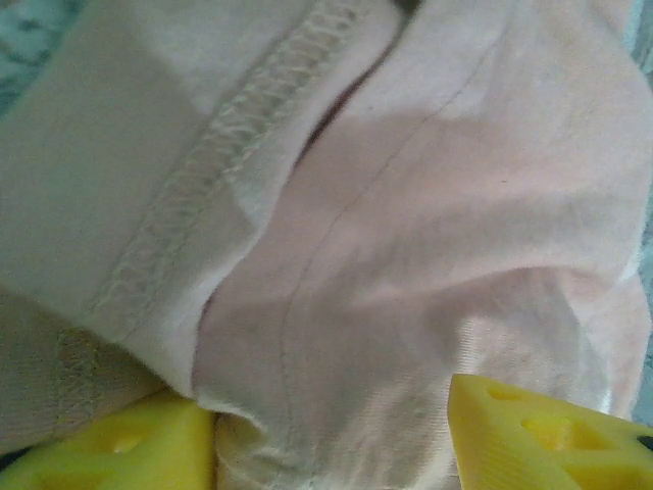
depth of the t-shirt at column 408, row 255: 9.8 cm
viewer distance to the surface at column 443, row 315: 10.5 cm
the surface at column 450, row 47 vs the surface at column 552, row 250 closest: the surface at column 450, row 47
